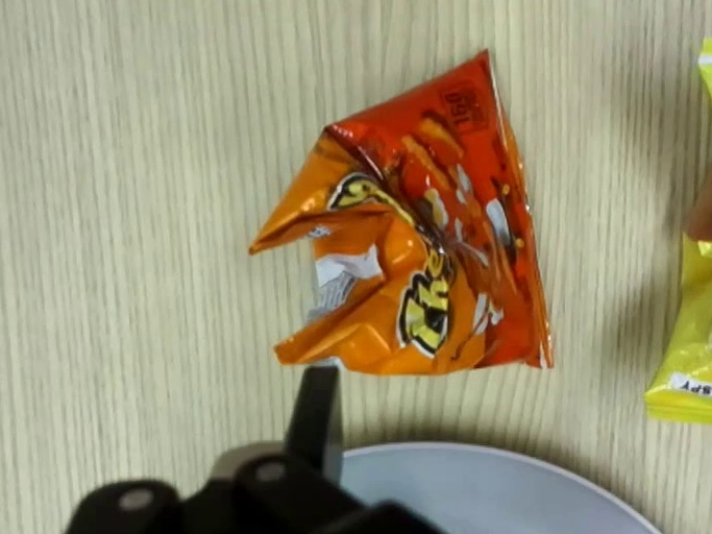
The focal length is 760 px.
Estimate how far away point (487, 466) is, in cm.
31.4
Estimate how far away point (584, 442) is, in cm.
31.8
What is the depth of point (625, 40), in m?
0.280
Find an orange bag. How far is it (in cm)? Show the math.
Position in the image: (402, 201)
Edges: (367, 109), (416, 372)
Span in pixels = √((416 - 367)² + (372 - 109)²) = 268 px
Actual span ≈ 8.7 cm
Depth = focal length · actual span / span in pixels = 760 · 8.7 / 268 = 24.7 cm
